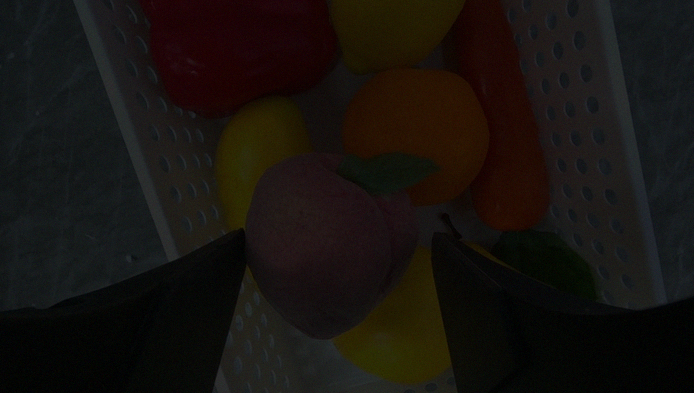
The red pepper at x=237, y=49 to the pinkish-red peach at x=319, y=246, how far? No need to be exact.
4 in
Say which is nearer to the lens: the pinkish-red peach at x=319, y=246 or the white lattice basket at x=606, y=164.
the pinkish-red peach
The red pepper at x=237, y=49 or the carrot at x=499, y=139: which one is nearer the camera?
the red pepper
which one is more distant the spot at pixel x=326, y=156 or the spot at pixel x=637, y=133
the spot at pixel x=637, y=133
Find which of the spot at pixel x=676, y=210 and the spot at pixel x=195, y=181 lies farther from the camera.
the spot at pixel x=676, y=210
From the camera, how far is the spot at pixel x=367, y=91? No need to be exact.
7 in
